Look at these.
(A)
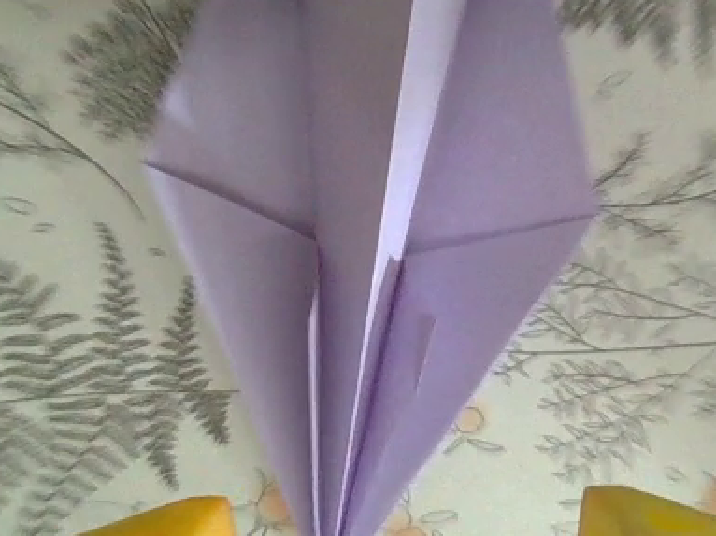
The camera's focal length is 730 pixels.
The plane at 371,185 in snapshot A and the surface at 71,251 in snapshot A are 0.089 metres apart.
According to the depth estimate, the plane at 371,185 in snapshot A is 0.180 metres from the camera.
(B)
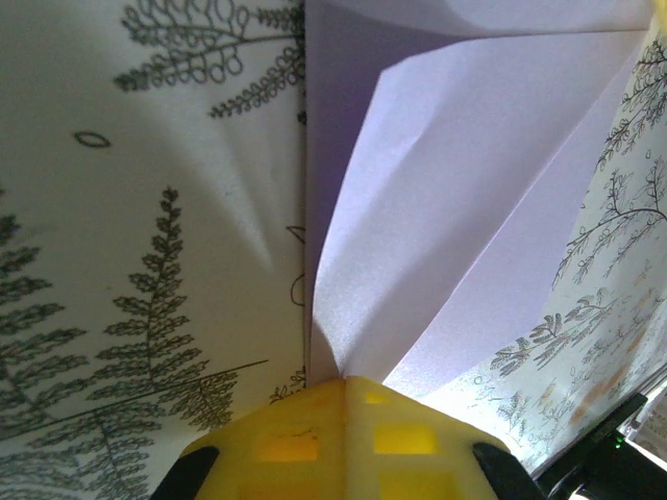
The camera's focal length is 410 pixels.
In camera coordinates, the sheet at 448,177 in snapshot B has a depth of 0.081 metres.
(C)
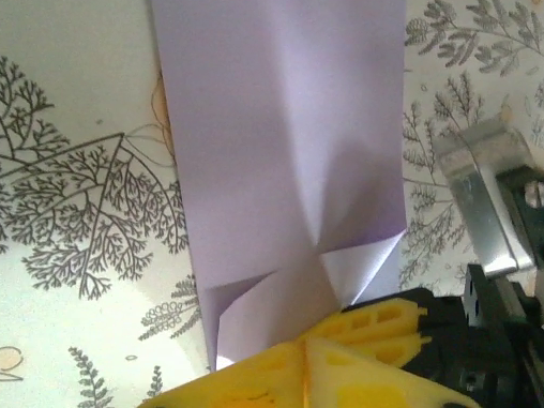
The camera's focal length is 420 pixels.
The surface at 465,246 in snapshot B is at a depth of 0.097 metres.
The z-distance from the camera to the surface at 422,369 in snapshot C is 0.121 metres.
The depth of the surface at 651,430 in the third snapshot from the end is 0.224 metres.
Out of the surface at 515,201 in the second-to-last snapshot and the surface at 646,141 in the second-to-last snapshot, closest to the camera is the surface at 515,201 in the second-to-last snapshot.
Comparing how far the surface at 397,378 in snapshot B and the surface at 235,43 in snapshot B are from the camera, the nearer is the surface at 235,43 in snapshot B.
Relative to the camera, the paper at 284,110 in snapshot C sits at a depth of 0.140 metres.
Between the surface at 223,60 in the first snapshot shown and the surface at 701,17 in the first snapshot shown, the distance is 0.145 metres.
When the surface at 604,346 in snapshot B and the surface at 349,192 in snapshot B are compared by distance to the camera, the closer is the surface at 349,192 in snapshot B.
